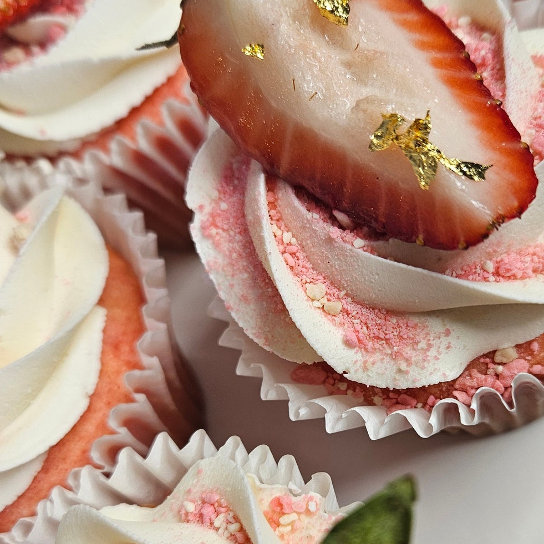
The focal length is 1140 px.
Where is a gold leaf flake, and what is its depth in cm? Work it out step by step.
Position in the image: (420, 148)
Opposite edges: (379, 125), (483, 178)
Apparent size = √((483 − 379)² + (178 − 125)²) = 117 px
Real size ≈ 1.4 cm
Depth = focal length × real size / apparent size = 1140 × 1.4 / 117 = 13.6 cm
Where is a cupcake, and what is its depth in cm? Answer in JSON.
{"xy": [416, 186], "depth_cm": 14.2}
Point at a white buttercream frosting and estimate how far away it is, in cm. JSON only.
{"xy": [415, 283], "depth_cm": 14.8}
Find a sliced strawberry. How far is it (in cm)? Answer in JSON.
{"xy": [349, 89], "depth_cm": 14.4}
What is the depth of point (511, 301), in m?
0.145
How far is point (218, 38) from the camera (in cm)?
14.4
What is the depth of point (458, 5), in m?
0.159
